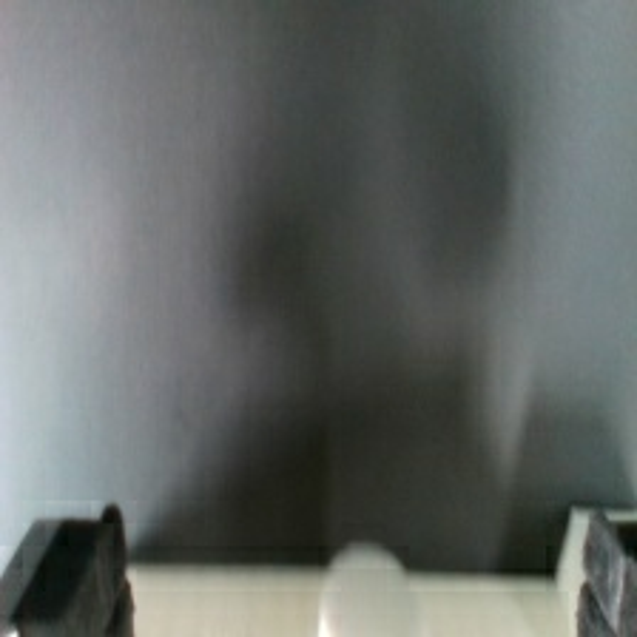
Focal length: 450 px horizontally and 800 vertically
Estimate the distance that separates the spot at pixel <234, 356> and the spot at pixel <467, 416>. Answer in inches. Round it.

2 inches

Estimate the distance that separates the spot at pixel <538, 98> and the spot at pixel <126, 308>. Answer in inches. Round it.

4 inches

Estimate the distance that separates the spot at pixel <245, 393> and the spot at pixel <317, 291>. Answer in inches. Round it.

1 inch

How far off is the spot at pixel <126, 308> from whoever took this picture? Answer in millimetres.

97 millimetres

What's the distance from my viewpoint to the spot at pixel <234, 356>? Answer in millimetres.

102 millimetres

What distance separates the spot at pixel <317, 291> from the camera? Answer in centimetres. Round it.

10 centimetres

